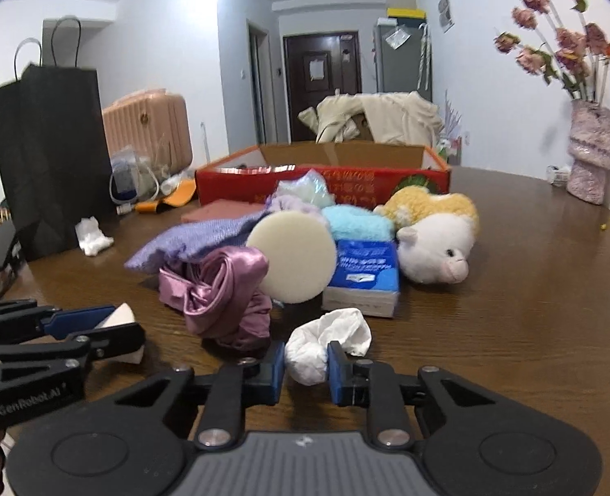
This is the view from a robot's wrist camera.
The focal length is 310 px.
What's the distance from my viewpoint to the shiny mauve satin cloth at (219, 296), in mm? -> 151 mm
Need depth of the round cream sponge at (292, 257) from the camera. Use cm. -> 18.6 cm
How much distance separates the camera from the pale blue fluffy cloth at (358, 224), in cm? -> 27.4 cm
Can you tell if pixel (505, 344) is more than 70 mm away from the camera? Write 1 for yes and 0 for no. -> 1
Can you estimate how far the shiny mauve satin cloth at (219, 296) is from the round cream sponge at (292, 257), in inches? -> 2.1 in
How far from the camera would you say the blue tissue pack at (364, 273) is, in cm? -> 21.2 cm
